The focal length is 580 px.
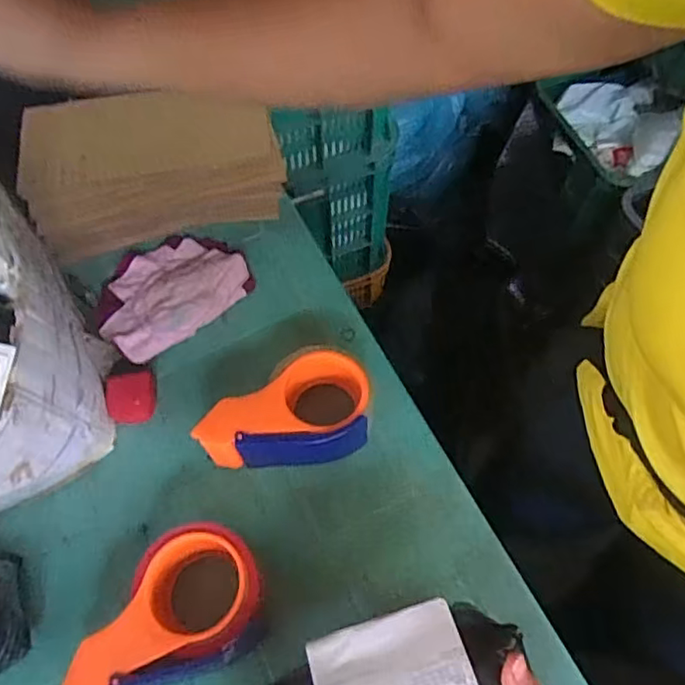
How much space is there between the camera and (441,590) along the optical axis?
1.579 ft

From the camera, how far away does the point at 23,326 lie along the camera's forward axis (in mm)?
446

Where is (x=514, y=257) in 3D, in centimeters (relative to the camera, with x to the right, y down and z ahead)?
(40.1, -19.6, 137.3)

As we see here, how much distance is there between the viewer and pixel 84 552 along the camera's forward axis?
1.687 ft

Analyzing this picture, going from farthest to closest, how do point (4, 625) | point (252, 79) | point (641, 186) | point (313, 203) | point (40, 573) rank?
point (641, 186) → point (313, 203) → point (40, 573) → point (4, 625) → point (252, 79)

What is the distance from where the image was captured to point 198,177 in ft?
1.971

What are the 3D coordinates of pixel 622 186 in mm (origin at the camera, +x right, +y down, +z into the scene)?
(588, -327, 1246)

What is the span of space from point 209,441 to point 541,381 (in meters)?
1.050

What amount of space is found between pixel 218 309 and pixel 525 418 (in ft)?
3.054

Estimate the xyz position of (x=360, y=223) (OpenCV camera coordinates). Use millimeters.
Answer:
(30, -202, 1002)

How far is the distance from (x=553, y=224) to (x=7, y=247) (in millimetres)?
1182

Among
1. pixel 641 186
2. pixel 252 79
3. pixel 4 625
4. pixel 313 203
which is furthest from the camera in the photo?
pixel 641 186

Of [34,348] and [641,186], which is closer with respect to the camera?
[34,348]

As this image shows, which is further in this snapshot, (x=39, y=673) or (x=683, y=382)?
(x=39, y=673)

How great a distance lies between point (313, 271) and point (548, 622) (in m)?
0.399

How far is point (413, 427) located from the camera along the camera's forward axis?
0.537 m

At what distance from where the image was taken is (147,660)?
0.414 metres

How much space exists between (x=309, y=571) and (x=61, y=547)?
0.225m

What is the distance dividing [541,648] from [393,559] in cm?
13.2

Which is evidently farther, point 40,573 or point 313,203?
point 313,203

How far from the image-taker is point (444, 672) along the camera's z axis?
1.200ft

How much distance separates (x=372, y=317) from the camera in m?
1.362

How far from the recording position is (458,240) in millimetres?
1340
